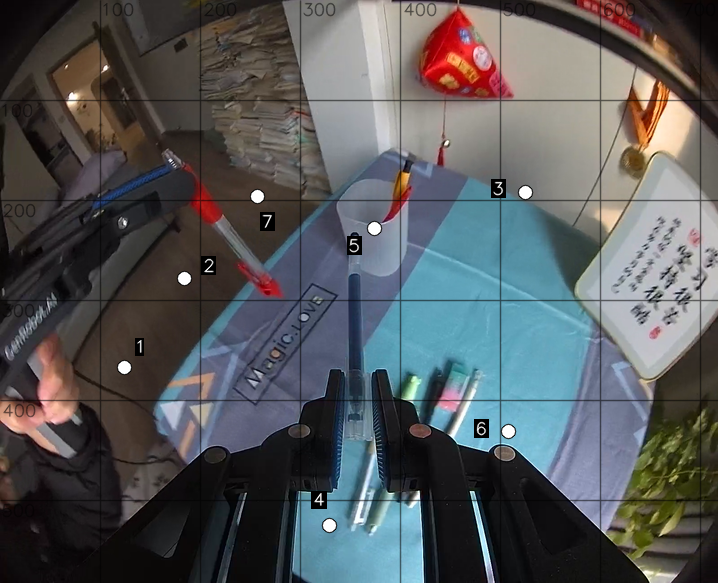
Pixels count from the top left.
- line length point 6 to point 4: 20.6 centimetres
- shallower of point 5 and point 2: point 5
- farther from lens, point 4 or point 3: point 3
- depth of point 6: 23.3 centimetres
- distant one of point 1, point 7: point 7
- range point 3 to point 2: 132.8 centimetres
